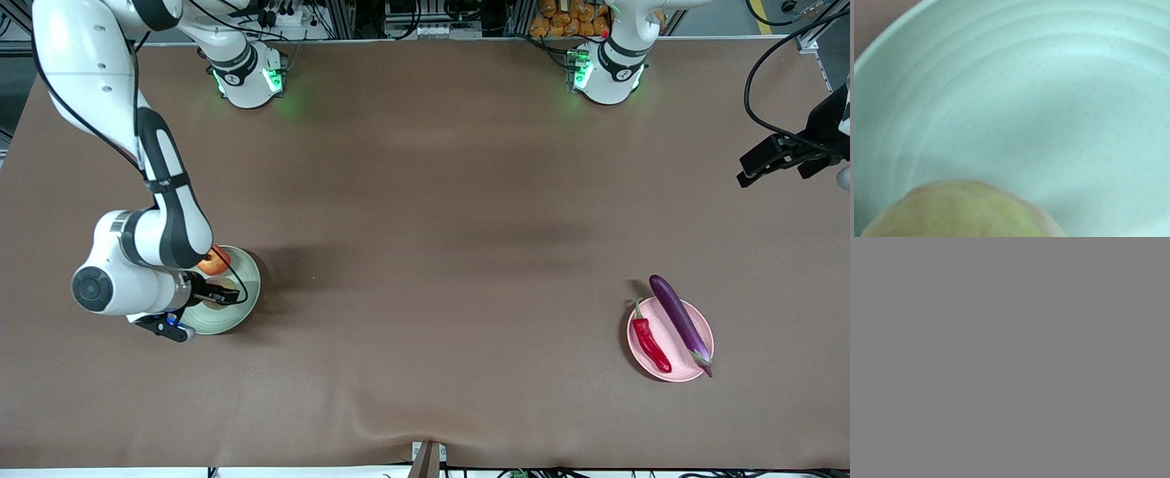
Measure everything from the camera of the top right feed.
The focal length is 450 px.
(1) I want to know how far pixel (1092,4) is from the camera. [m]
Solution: 0.192 m.
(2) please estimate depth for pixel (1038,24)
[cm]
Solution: 19.5 cm.
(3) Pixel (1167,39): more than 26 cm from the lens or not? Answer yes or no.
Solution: No.
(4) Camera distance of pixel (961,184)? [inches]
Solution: 5.6 in.
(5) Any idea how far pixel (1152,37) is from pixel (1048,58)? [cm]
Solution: 4.6 cm.
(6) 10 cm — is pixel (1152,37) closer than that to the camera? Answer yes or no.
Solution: No.
